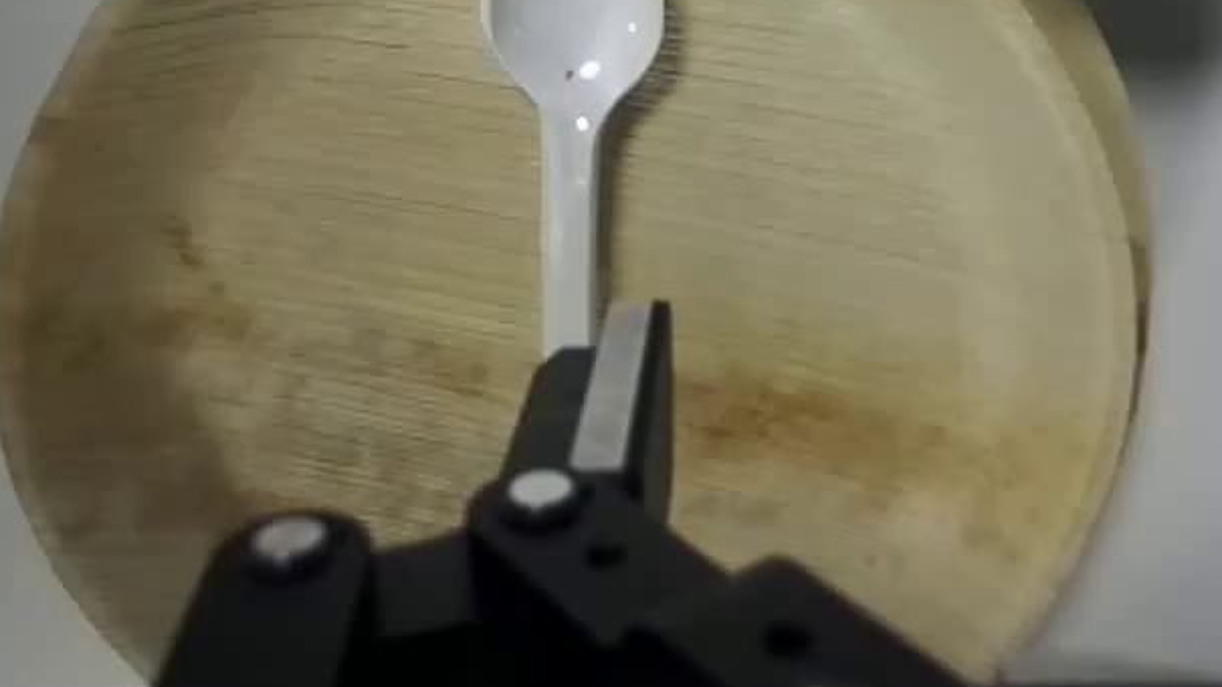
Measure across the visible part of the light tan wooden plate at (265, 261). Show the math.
Real span ≈ 23.5 cm
Edges: (7, 198), (1140, 203)
Span in the image = √((1140 - 7)² + (203 - 198)²) = 1133 px
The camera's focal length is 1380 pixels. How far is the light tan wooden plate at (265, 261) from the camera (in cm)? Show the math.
Depth = focal length × real span / span in the image = 1380 × 23.5 / 1133 = 28.6 cm
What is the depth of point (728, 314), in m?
0.334
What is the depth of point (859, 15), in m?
0.310
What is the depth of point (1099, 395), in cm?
31.8
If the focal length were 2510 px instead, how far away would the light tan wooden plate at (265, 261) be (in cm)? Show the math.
Depth = focal length × real span / span in the image = 2510 × 23.5 / 1133 = 52.1 cm
